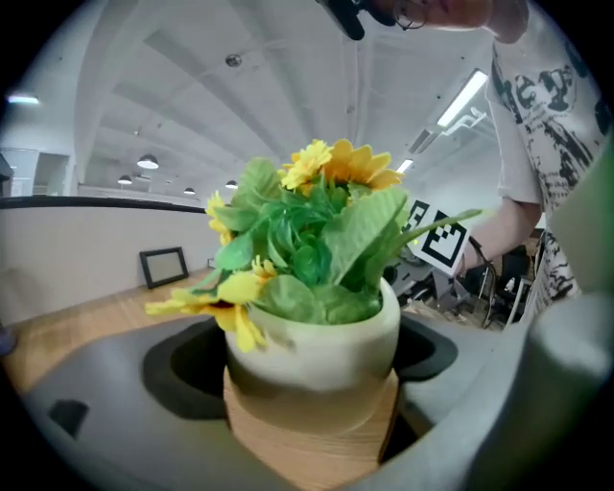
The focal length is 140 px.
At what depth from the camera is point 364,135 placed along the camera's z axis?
123.20 inches

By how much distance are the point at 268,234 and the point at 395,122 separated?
407.1 cm

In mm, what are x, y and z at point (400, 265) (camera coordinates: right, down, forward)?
(132, 31, 185)

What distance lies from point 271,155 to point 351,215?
580.9 centimetres

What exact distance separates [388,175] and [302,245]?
0.08 metres

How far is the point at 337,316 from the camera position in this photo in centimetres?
6.5

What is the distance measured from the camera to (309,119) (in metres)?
2.93

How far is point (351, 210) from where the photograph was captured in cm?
7.2

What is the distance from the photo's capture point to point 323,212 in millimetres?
81

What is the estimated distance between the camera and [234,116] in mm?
2642

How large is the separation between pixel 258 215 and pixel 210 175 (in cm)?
719.1

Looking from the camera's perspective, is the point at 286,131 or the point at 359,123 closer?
the point at 359,123

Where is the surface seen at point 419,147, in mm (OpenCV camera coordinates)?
(2625, -2273, 2510)

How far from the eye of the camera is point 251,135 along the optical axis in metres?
3.51

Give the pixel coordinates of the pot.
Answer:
[317,331]

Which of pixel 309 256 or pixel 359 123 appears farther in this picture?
pixel 359 123

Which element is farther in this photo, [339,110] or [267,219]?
[339,110]

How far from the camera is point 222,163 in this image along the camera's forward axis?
4717 millimetres
